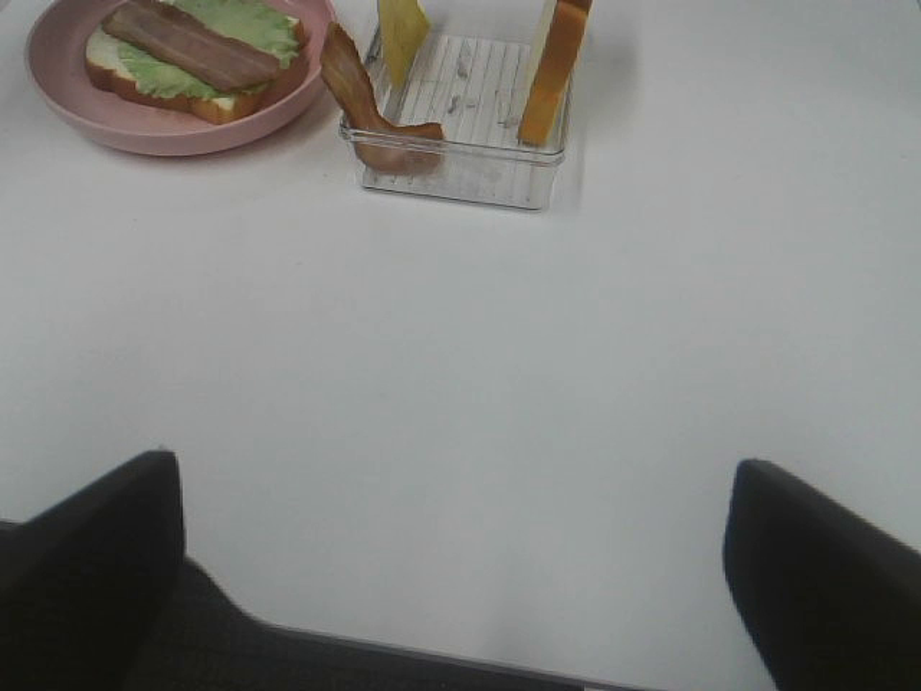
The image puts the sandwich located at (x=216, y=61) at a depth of 0.475m.
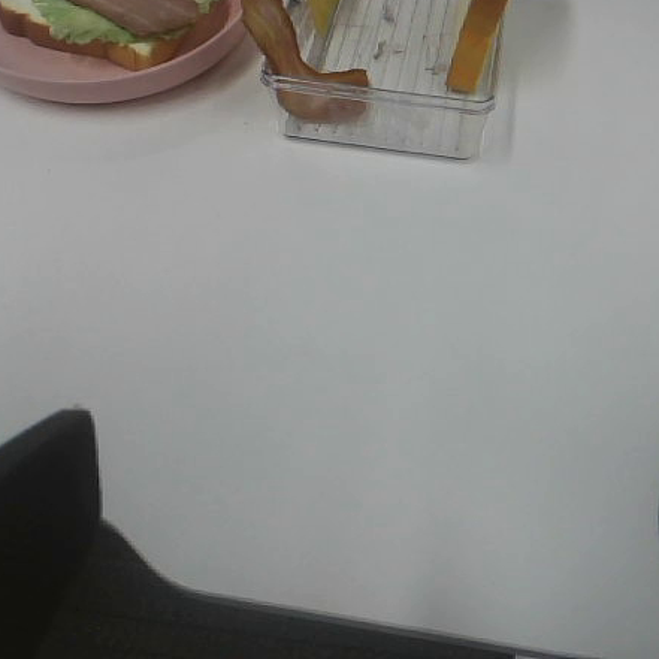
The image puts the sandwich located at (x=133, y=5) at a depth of 0.474m.
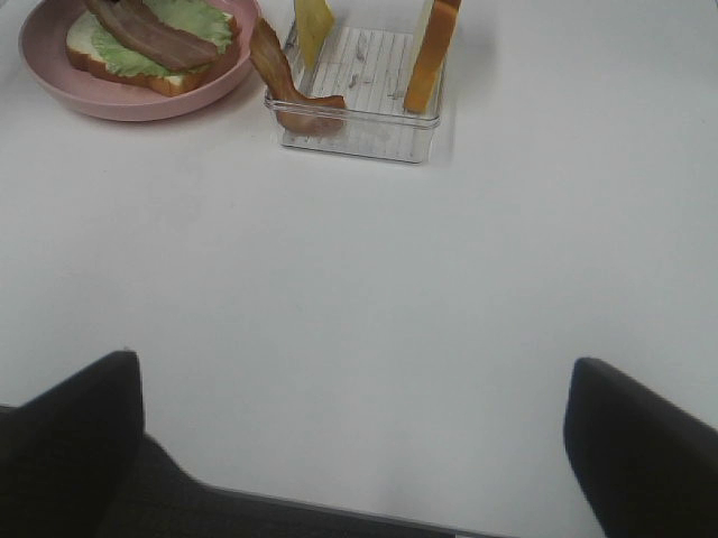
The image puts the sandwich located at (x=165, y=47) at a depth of 0.474m.
